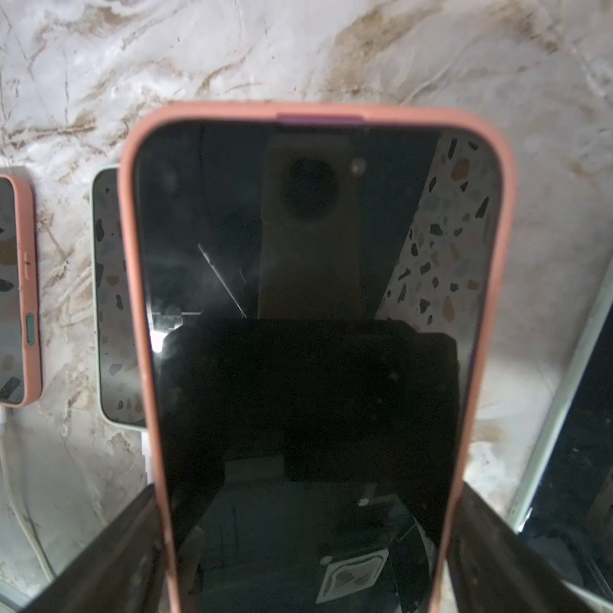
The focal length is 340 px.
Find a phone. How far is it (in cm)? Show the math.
Pixel: (312, 317)
Edges: (137, 357), (485, 357)
Size in pixels = 485 − 137 = 348 px
True size ≈ 7.7 cm
Depth = focal length × true size / size in pixels = 340 × 7.7 / 348 = 7.5 cm
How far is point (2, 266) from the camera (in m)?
0.232
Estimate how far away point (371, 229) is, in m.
0.070
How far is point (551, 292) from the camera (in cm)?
15.1
